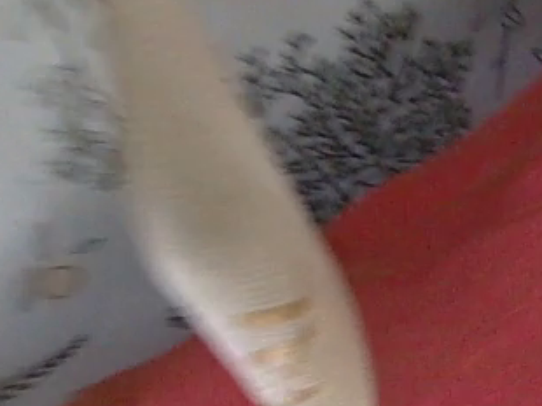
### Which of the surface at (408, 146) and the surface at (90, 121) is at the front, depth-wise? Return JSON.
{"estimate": "surface at (90, 121)"}

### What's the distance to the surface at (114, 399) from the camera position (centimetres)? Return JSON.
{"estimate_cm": 13.3}

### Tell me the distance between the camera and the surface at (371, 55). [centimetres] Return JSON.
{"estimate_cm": 10.8}

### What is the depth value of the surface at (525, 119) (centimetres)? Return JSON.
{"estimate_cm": 10.9}

